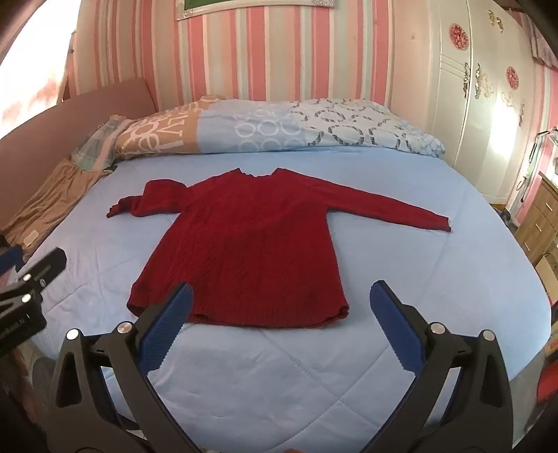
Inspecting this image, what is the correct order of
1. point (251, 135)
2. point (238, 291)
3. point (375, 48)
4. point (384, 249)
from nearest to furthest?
point (238, 291)
point (384, 249)
point (251, 135)
point (375, 48)

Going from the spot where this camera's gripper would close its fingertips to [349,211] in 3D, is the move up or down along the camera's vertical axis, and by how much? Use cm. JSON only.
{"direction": "up", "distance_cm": 6.9}

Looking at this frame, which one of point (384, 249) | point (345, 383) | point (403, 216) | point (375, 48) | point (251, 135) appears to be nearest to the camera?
point (345, 383)

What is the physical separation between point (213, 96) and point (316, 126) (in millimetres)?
1084

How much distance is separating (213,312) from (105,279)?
305 millimetres

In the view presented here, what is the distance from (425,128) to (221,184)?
4.478ft

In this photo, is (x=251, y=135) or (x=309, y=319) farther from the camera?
(x=251, y=135)

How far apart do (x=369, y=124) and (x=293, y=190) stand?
26.30 inches

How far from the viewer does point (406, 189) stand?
0.66 meters

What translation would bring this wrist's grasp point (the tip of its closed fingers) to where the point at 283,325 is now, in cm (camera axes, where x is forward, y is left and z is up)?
(18.2, -0.5, -12.4)

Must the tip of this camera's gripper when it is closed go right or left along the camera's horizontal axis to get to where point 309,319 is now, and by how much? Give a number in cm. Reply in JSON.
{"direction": "right", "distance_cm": 4.6}

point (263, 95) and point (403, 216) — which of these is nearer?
point (403, 216)

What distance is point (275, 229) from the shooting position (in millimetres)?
493

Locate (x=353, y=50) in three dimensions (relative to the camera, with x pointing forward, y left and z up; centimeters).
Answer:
(127.9, -61.2, 143.7)

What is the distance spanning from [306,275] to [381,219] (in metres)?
0.29

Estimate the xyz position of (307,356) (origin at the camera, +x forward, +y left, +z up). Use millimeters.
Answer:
(280, -42, -201)

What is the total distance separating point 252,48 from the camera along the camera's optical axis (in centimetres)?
133.2

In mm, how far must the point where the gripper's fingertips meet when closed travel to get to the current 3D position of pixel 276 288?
252

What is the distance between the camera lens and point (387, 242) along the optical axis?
1.538ft

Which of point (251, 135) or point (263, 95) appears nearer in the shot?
point (251, 135)

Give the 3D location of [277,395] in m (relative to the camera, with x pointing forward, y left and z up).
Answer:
(0.234, 0.003, -0.245)

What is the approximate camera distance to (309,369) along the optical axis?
0.26 m

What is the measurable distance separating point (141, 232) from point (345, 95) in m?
1.80

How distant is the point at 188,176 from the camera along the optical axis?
0.76 m

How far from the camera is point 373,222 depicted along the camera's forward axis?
0.53 metres

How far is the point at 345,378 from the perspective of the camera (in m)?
0.25

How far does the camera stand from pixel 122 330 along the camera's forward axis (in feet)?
0.20
